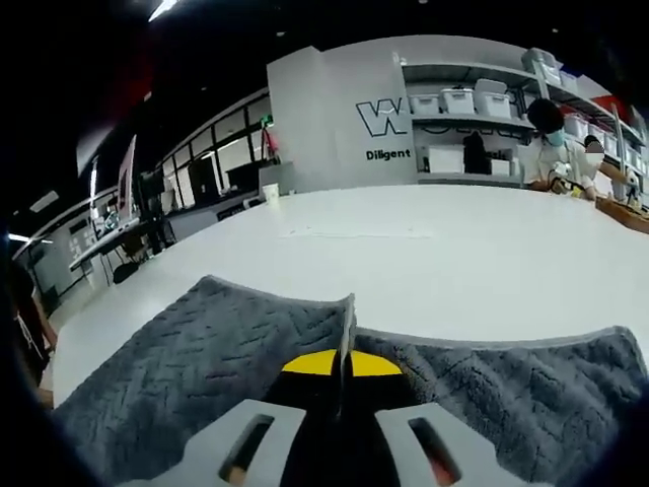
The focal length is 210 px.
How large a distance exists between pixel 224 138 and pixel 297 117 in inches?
83.62

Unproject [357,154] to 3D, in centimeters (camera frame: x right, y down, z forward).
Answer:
(26.7, -119.1, 237.5)

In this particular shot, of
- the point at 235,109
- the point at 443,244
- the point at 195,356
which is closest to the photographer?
the point at 195,356

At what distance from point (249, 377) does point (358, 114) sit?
2.698 meters

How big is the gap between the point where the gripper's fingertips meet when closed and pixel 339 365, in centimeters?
3.0

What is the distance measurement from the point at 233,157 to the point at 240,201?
2095 mm

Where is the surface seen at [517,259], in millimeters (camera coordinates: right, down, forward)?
(236, 7, 203)

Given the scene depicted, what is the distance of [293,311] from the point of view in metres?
0.177

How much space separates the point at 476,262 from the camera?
0.219 meters

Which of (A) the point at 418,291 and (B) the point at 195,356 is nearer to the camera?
(B) the point at 195,356

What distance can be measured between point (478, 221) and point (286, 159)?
2677mm

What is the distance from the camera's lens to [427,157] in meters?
1.862

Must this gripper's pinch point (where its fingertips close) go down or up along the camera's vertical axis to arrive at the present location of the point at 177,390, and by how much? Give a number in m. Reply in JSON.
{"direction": "down", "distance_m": 0.045}

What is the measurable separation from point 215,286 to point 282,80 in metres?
3.053

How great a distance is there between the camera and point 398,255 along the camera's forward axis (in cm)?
27.3

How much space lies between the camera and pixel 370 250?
0.301m

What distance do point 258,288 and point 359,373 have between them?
0.626ft

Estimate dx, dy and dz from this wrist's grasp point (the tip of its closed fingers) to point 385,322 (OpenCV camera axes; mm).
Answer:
(29, 0, 35)

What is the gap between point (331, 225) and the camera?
0.442 meters

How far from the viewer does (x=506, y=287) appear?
0.536 feet

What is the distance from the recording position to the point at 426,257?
0.253 metres

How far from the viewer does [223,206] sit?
201.8 centimetres

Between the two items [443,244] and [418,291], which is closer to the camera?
[418,291]

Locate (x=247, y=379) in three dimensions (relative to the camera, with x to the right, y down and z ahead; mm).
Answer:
(-57, 83, 114)

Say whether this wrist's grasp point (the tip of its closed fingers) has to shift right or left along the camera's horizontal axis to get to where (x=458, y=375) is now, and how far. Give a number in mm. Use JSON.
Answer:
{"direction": "right", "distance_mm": 64}

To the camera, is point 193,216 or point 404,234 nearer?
point 404,234

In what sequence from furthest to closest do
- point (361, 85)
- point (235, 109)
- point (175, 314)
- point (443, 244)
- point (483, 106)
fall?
point (235, 109) → point (361, 85) → point (483, 106) → point (443, 244) → point (175, 314)
